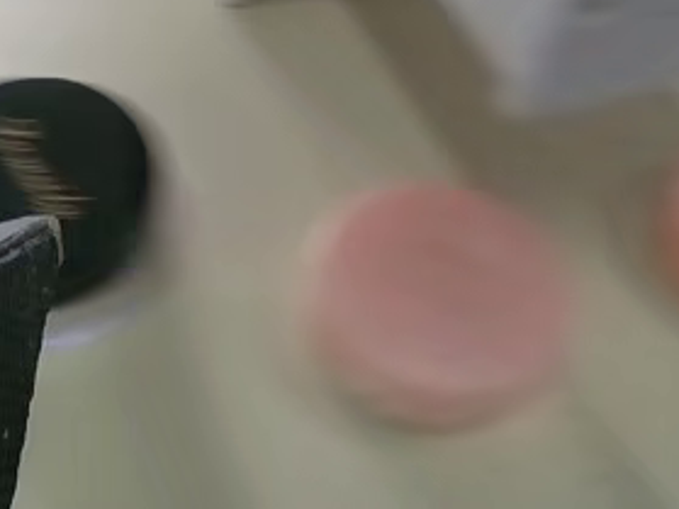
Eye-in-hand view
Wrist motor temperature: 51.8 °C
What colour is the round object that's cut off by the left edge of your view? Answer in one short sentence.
It is black, with some gold-coloured markings.

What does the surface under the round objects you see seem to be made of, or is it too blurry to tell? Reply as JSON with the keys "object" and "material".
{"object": "surface", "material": "too blurry to tell"}

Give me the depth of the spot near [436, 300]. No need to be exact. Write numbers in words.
two hundred seven millimetres

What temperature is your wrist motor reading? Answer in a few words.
51.8 °C

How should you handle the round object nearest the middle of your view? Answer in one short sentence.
Grip it gently by its sides, as it's unclear how soft or fragile it is.

